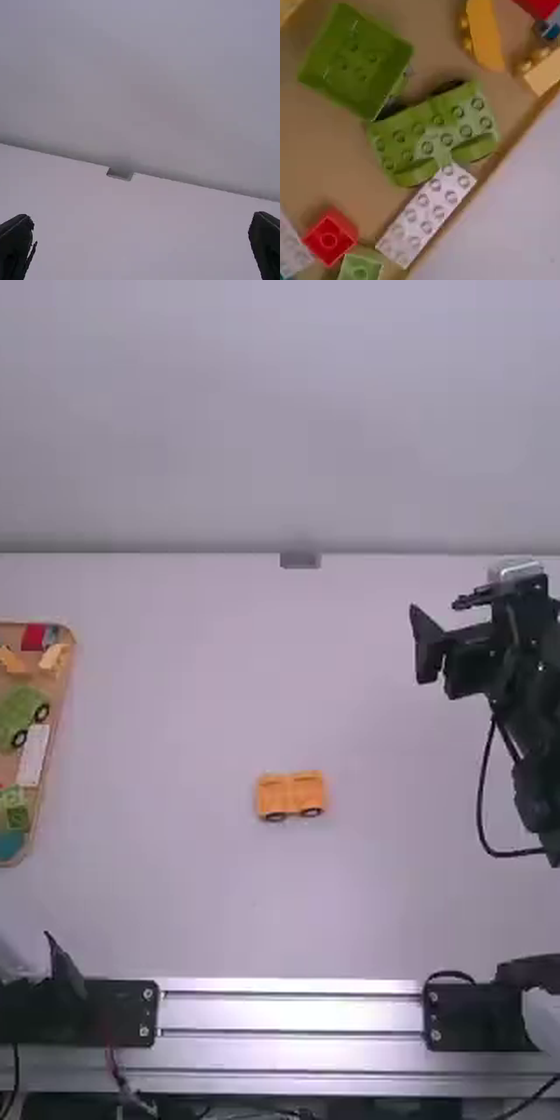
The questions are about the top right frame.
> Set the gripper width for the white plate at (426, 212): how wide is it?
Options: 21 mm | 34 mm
34 mm
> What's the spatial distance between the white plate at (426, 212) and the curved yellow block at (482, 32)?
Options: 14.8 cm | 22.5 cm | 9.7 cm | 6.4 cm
14.8 cm
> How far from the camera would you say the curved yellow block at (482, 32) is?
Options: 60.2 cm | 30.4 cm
30.4 cm
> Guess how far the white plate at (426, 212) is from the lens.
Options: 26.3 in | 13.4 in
13.4 in
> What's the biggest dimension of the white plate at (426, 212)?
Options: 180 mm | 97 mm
97 mm
